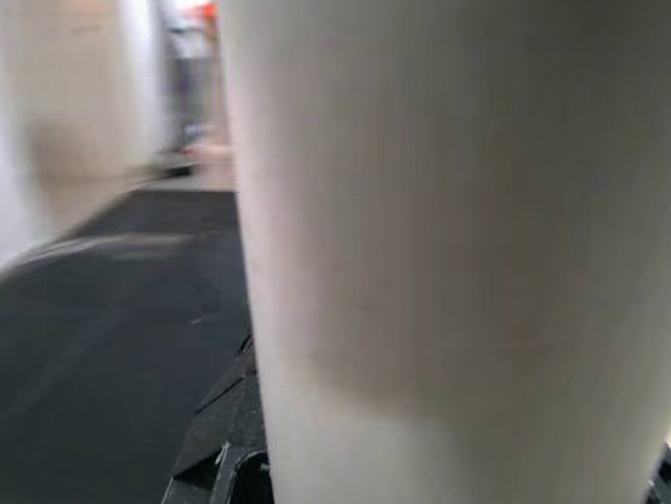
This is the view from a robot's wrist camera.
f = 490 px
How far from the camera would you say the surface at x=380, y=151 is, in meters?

0.043

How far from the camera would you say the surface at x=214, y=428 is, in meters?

0.067

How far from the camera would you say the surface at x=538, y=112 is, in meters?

0.041

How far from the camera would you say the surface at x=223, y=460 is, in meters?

0.063

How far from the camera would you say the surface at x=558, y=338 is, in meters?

0.047

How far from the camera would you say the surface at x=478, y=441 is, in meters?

0.053

